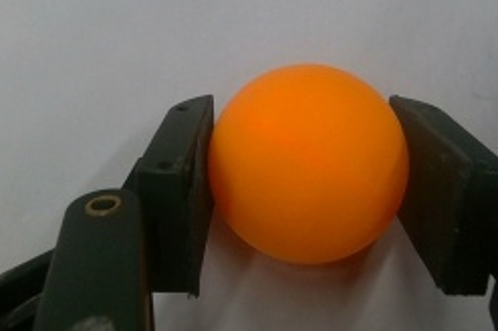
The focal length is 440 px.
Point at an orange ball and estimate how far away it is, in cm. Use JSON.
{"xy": [309, 164], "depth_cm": 6.5}
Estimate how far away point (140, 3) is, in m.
0.14
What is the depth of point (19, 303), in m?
0.07
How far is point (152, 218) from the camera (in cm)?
7.3
